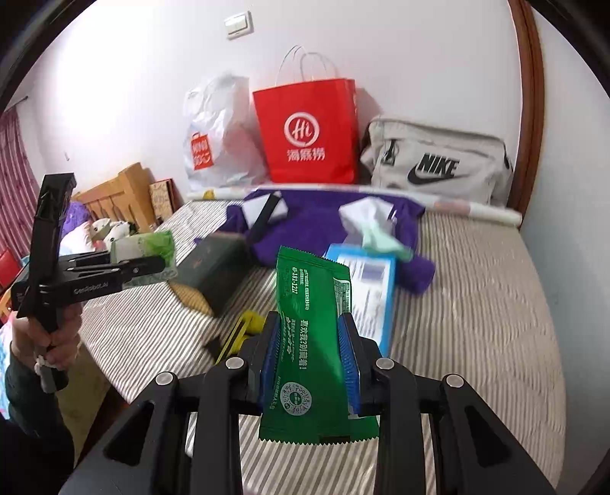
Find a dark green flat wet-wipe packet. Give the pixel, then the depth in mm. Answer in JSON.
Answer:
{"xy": [313, 335], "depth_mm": 107}

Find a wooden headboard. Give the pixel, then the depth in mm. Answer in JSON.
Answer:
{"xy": [126, 194], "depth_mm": 839}

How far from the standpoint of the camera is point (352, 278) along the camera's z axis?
257mm

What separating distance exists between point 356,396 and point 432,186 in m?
0.48

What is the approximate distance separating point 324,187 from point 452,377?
48.0 centimetres

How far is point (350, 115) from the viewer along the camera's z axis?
45.4 cm

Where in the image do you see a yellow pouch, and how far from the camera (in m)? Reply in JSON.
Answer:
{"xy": [244, 327], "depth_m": 0.267}

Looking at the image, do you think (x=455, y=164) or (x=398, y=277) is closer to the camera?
(x=398, y=277)

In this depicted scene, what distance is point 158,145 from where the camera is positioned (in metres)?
0.76

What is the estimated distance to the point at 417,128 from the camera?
1.363 feet

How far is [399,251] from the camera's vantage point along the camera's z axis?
28.3cm

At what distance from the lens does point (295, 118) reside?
0.48 m

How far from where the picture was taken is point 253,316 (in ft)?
0.90

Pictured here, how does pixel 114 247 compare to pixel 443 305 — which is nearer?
pixel 114 247

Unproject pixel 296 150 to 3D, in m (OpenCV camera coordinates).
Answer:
(-0.032, -0.266, 0.533)

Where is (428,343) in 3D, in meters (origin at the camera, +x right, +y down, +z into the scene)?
(0.143, 0.101, 0.243)

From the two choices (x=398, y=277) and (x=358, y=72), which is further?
(x=358, y=72)

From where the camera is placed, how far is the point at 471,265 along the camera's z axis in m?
0.33

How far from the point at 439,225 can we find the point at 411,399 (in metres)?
0.44
